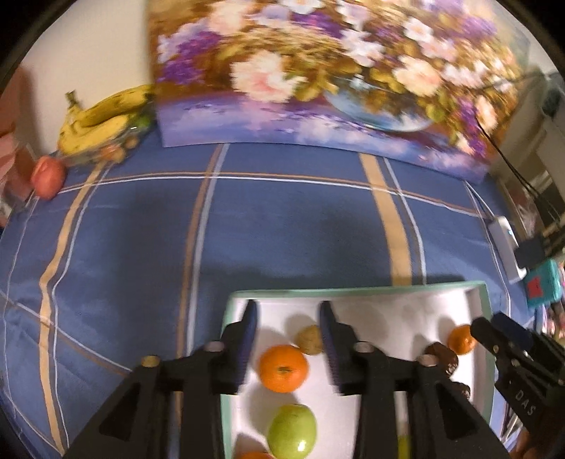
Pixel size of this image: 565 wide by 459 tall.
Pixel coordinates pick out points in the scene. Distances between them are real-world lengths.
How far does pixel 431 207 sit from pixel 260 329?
0.894ft

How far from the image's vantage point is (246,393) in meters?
0.15

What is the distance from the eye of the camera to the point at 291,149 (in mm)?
274

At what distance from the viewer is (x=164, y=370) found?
0.201 feet

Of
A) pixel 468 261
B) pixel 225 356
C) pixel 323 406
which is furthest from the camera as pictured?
pixel 468 261

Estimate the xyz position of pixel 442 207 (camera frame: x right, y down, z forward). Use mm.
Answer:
(235, -61, 259)

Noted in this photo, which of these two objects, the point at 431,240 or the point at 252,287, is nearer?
the point at 252,287

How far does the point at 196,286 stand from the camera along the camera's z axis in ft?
0.60

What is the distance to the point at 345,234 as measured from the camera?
0.713 feet

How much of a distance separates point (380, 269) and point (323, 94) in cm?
22.0

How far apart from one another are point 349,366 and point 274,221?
168 mm

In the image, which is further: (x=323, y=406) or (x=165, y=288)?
(x=165, y=288)

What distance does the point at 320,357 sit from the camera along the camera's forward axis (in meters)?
0.17

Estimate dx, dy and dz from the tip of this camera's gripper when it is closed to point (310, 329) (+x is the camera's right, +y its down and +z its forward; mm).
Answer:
(20, 29, 30)

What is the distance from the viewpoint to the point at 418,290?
18.0 cm

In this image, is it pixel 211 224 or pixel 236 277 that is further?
pixel 211 224

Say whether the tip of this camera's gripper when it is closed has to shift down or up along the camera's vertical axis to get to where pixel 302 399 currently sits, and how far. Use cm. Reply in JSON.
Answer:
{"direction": "down", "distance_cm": 9.2}

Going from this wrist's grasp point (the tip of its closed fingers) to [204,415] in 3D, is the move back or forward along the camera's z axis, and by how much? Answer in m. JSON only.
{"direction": "back", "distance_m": 0.087}

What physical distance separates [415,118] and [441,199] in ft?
0.42

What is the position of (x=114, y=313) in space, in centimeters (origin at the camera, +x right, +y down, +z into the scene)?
(-17.4, 6.6, 16.2)

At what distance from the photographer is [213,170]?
0.24 metres

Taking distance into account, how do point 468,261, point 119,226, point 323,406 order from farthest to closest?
point 468,261, point 119,226, point 323,406

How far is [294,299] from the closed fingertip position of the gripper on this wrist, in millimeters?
47

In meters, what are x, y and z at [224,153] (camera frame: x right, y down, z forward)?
(-0.082, -0.126, 0.261)

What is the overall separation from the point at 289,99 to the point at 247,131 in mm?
71

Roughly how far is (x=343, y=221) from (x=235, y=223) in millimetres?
113

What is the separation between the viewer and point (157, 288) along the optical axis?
17.9 cm
